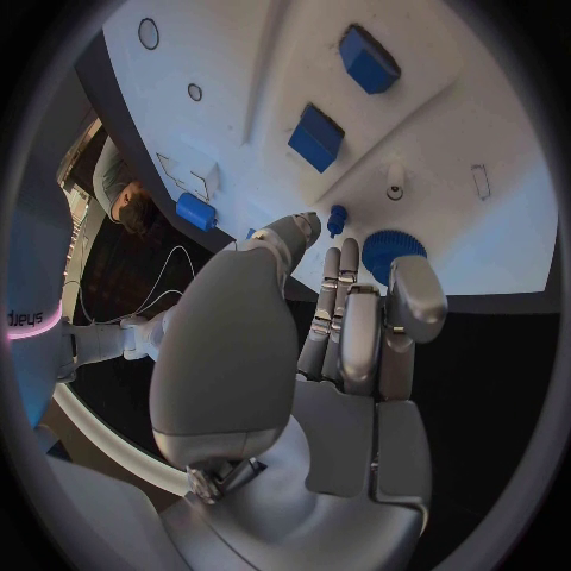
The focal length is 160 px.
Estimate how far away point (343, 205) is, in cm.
12.4
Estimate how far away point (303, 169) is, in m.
0.10
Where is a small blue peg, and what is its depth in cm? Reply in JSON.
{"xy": [337, 220], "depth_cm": 12.0}
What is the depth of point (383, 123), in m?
0.05
